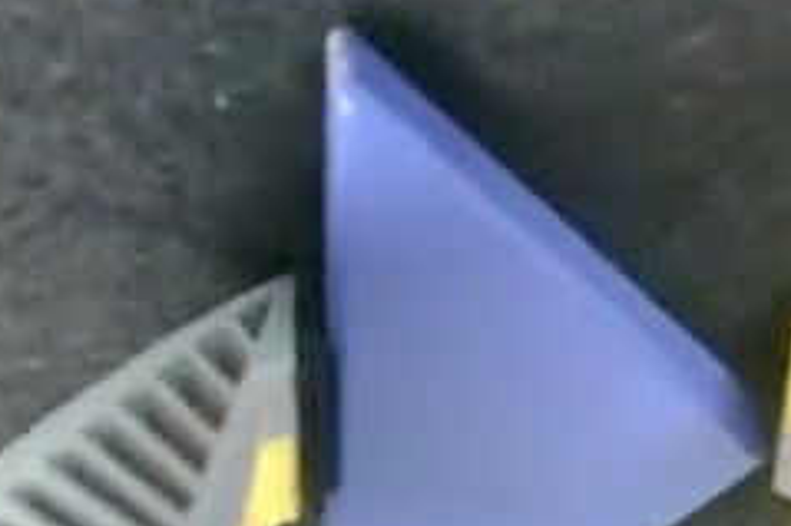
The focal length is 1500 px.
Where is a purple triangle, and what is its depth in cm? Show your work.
Pixel: (481, 428)
Opposite edges: (324, 391), (744, 395)
Apparent span = √((744 − 324)² + (395 − 391)²) = 420 px
True span ≈ 3.1 cm
Distance = focal length × true span / apparent span = 1500 × 3.1 / 420 = 11.1 cm
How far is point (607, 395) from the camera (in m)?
0.107
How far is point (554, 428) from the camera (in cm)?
10.9
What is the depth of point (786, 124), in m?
0.101
